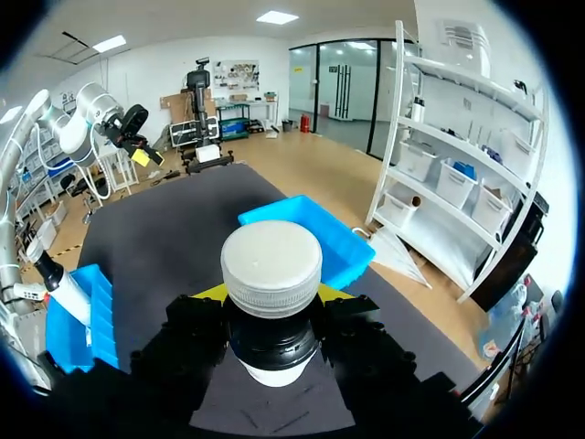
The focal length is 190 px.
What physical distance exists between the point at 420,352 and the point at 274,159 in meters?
2.902

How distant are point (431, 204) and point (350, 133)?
265.5 cm

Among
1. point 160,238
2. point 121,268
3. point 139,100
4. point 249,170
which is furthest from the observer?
point 139,100

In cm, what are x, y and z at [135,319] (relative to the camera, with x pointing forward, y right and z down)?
(24.1, -27.1, 19.6)

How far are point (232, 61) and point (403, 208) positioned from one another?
454.0 centimetres

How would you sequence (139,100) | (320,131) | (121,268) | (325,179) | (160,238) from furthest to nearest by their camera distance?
(320,131) → (139,100) → (325,179) → (160,238) → (121,268)

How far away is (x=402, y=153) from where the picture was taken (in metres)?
1.160

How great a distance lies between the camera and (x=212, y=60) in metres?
3.087

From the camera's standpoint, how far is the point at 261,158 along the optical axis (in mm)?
2919

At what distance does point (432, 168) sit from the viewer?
1.148 meters

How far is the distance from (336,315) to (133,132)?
532 mm

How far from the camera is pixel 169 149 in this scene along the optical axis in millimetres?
3446

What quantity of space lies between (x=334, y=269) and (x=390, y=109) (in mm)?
3335

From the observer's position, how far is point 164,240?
1.356 ft

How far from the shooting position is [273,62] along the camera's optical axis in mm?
3808

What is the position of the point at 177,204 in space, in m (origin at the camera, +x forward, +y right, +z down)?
(0.540, -0.322, -0.030)

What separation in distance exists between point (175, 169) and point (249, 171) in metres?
2.479

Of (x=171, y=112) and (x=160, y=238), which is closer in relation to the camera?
(x=160, y=238)

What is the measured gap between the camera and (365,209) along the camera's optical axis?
1884 mm

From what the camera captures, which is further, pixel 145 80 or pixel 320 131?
pixel 320 131

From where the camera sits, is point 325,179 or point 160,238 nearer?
point 160,238

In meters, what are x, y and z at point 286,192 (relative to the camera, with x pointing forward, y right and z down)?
(2.134, 0.055, -0.238)

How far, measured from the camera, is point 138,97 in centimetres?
258.2
